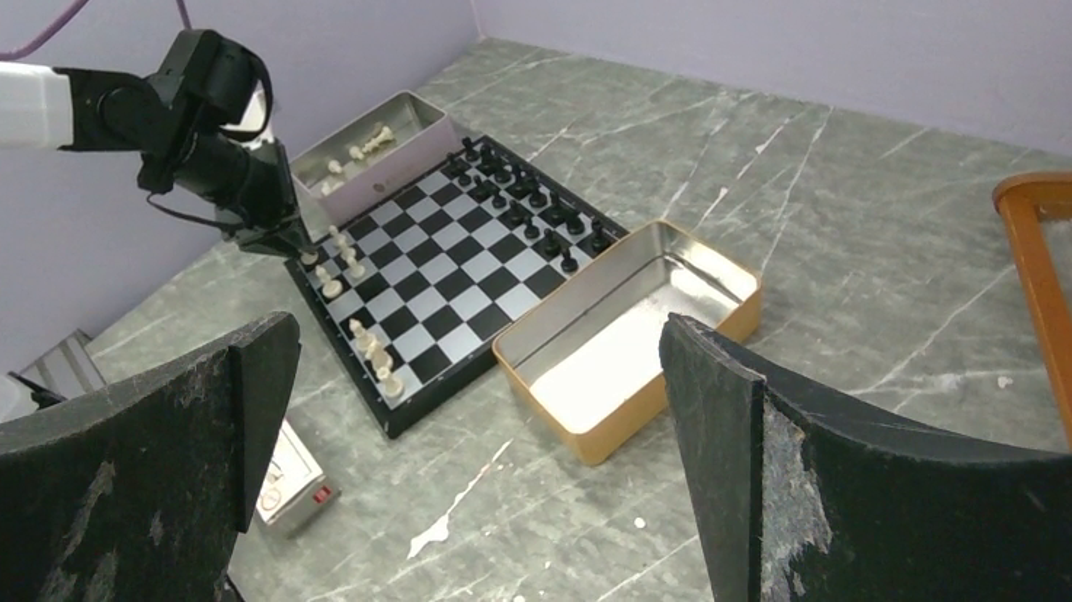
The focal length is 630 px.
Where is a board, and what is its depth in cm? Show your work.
Position in the image: (457, 275)
Edges: (336, 353), (570, 192)
Apparent size = sqrt((570 - 336)**2 + (353 - 192)**2) = 284 px
True size ~ 27.9 cm
Depth = focal length * true size / apparent size = 630 * 27.9 / 284 = 61.9 cm
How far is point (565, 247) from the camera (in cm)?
60.0
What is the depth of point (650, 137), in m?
0.710
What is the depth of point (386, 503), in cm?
48.8
